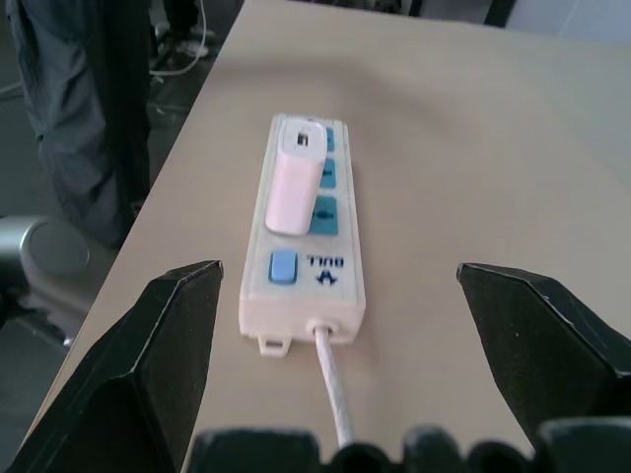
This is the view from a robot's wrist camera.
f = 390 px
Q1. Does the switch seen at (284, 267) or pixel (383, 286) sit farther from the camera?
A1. Pixel (383, 286)

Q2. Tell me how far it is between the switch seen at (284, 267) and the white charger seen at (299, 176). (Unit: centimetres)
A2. 4.2 centimetres

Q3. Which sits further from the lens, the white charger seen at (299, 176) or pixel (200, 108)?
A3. Pixel (200, 108)

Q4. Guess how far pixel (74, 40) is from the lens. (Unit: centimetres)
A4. 67.6 centimetres

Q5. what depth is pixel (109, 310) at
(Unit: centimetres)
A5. 20.2 centimetres

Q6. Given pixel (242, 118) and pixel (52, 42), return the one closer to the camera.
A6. Pixel (242, 118)

